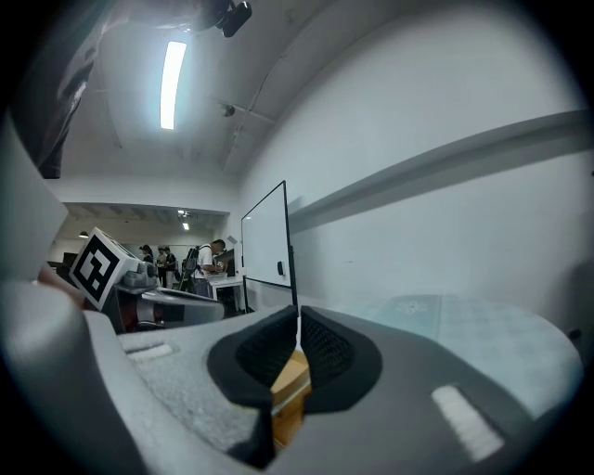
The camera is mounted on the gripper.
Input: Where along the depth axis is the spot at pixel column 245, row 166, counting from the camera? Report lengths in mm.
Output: The spot at pixel column 245, row 166 sits about 2798mm away.
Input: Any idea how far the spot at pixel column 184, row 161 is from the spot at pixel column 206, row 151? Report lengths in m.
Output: The distance is about 0.570m.
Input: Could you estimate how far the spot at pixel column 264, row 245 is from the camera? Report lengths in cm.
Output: Around 142.6cm.
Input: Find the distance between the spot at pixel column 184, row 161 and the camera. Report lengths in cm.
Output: Its depth is about 233.3cm.
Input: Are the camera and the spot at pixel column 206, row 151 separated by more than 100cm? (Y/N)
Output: Y
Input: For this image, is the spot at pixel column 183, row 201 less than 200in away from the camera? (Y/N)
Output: Y
